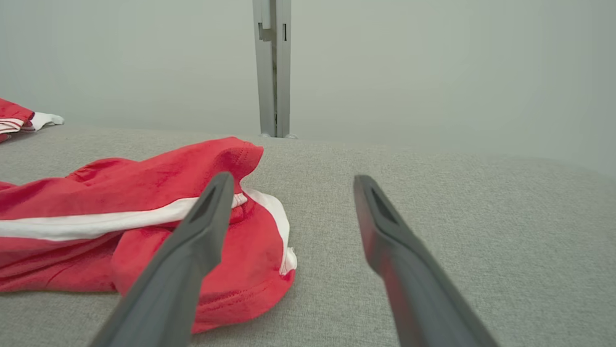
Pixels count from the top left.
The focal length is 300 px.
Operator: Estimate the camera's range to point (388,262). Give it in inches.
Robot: 3.2 inches.
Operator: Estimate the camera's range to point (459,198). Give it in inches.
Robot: 13.5 inches.
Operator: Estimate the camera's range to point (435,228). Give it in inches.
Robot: 11.6 inches.
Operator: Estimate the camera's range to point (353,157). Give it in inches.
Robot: 16.2 inches.
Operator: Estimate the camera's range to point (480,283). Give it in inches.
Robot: 9.7 inches.
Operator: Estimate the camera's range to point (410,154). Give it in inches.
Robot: 17.0 inches.
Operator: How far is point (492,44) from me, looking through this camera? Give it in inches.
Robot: 25.1 inches.
